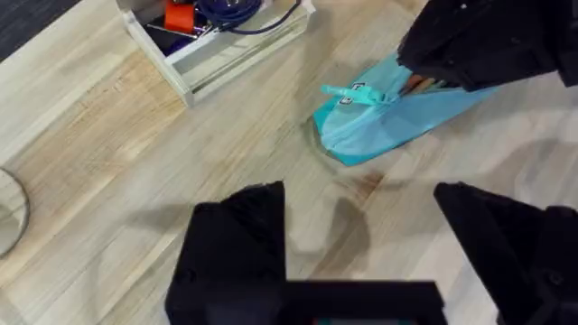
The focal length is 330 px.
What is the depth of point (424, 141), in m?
0.413
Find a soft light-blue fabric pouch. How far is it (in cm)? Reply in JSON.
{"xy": [362, 129], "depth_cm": 32.7}
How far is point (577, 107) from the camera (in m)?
0.459
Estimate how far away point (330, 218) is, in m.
0.375
